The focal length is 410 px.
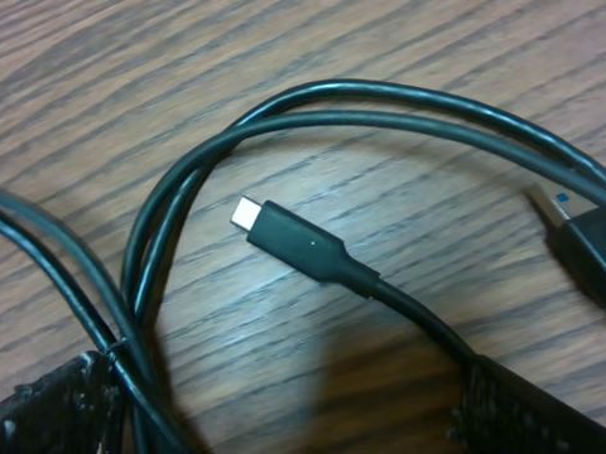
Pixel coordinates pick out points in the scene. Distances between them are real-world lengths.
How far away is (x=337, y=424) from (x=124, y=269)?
2.56 inches

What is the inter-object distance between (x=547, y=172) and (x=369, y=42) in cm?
5.9

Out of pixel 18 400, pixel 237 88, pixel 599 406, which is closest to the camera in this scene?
pixel 18 400

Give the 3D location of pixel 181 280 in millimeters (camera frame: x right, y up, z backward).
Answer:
(-32, -14, -108)

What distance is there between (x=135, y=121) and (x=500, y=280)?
0.107 metres

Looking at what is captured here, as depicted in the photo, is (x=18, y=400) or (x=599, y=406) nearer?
(x=18, y=400)

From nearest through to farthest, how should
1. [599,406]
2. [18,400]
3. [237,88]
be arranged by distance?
[18,400] < [599,406] < [237,88]

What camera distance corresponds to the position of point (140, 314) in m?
0.100

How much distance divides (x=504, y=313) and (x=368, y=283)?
0.035 meters

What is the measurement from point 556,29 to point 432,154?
0.161ft

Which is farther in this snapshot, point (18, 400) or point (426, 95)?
point (426, 95)

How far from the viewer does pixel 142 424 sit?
95 millimetres

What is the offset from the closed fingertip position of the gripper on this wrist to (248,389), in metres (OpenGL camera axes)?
(-0.011, -0.006, -0.006)

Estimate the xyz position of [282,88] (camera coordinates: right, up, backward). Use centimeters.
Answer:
(-0.6, 3.9, -11.5)

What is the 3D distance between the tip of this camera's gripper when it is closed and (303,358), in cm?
0.7

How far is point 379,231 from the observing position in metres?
0.105

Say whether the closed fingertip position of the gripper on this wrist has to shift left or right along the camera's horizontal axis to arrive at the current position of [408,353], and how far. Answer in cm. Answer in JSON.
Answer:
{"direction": "right", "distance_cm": 2.8}

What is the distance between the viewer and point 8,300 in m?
0.111

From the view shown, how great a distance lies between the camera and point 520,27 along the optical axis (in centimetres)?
11.2

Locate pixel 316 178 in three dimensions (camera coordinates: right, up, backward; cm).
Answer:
(0.3, 1.3, -10.9)

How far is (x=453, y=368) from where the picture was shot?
9.8 cm

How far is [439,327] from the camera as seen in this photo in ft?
0.312

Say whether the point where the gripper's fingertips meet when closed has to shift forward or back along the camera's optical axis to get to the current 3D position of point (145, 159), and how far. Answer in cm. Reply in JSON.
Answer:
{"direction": "forward", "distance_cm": 2.0}

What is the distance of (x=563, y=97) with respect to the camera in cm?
10.8

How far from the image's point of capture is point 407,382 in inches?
3.87
